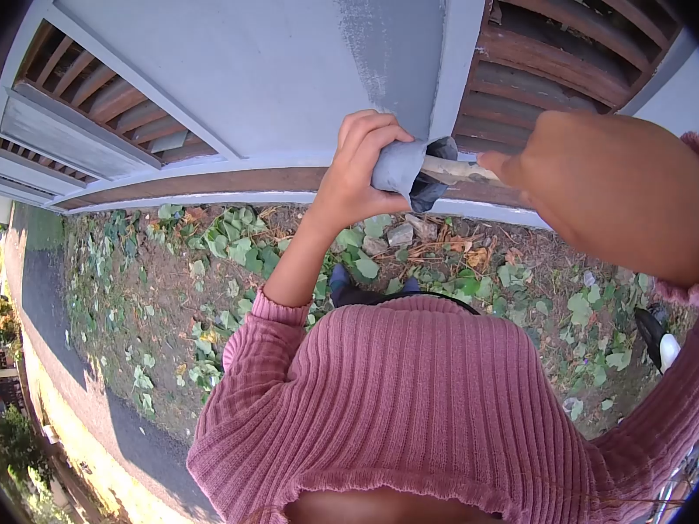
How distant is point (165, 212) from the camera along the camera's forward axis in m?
1.395

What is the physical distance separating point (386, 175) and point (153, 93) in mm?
572

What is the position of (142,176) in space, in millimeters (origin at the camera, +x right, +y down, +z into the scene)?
(-953, -400, 920)

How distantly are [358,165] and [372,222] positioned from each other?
1.061 m

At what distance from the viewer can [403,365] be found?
0.642ft

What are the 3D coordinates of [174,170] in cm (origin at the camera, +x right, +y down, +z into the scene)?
(-69.7, -36.8, 85.9)

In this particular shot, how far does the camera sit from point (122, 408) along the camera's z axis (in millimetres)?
1390

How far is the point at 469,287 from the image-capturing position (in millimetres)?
1212

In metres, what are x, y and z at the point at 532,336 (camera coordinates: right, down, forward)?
(0.990, 0.400, 1.171)

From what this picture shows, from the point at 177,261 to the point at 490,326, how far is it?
1764mm

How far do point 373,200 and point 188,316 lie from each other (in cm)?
160.3

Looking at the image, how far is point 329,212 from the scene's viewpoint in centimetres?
26.4

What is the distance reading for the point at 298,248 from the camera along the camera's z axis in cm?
29.5

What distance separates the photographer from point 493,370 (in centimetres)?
18.0

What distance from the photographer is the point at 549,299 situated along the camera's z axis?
1.167 meters

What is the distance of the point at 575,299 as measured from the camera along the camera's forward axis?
3.730 feet

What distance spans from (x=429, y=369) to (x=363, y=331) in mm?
67
